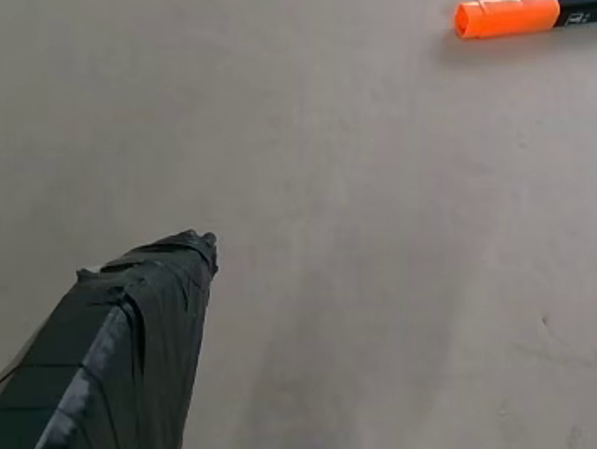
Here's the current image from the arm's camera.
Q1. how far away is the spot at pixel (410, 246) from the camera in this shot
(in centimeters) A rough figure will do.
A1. 16 centimeters

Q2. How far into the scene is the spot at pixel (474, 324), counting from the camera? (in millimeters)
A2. 149 millimeters

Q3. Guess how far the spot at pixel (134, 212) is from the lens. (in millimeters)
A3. 159 millimeters

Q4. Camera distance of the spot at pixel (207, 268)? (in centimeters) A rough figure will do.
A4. 10 centimeters

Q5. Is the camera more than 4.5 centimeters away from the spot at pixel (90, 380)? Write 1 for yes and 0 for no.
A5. 1

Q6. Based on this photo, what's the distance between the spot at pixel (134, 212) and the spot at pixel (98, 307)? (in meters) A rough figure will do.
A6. 0.09 meters

